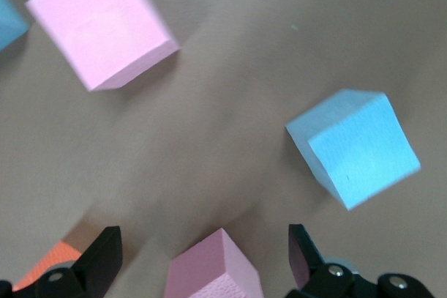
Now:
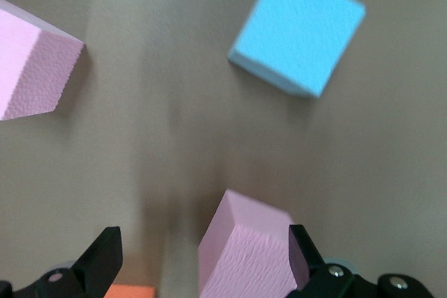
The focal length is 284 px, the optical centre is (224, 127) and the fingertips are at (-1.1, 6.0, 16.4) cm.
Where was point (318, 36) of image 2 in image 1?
[374, 165]
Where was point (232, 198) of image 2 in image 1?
[225, 240]
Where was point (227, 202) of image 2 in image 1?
[221, 243]
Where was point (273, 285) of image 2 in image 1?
out of view
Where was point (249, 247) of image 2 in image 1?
[226, 295]
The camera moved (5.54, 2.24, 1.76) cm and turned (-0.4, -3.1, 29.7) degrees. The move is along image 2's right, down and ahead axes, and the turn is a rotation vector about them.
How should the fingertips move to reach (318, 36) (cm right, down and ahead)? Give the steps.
Same point in image 1: (374, 165)
Lens distortion: small
With the camera's turn undone = (374, 165) rotated by (0.4, 3.1, -29.7) degrees = (392, 78)
Shift in x = 392 - 318 = 74 px
Pixels from centre = 392 - 224 = 168 px
Depth = (focal length × move right - pixels from centre × move ahead) / shift = (284 × 5.54 - 168 × 1.76) / 74 = (1573.36 - 295.68) / 74 = 1277.68 / 74 = 17.3 cm
Right of the camera = (x - centre x) × depth / focal length = (318 - 224) × 17.3 / 284 = 5.7 cm
Down from the camera = (y - centre y) × depth / focal length = (36 - 127) × 17.3 / 284 = -5.5 cm
From the fingertips = (right, down, depth) - fingertips = (5.7, -5.5, 17.3) - (-1.1, 6.0, 16.4) = (6.8, -11.5, 0.9) cm
Is that point where the fingertips would close? no
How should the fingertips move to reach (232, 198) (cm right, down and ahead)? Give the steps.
Same point in image 1: (225, 240)
Lens distortion: small
With the camera's turn undone = (225, 240) rotated by (0.4, 3.1, -29.7) degrees = (295, 219)
Shift in x = 295 - 232 = 63 px
Pixels from centre = 295 - 224 = 71 px
Depth = (focal length × move right - pixels from centre × move ahead) / shift = (284 × 5.54 - 71 × 1.76) / 63 = (1573.36 - 124.96) / 63 = 1448.4 / 63 = 23.0 cm
Right of the camera = (x - centre x) × depth / focal length = (232 - 224) × 23.0 / 284 = 0.6 cm
Down from the camera = (y - centre y) × depth / focal length = (198 - 127) × 23.0 / 284 = 5.8 cm
From the fingertips = (right, down, depth) - fingertips = (0.6, 5.8, 23.0) - (-1.1, 6.0, 16.4) = (1.7, -0.2, 6.6) cm
Is that point where the fingertips would close? no
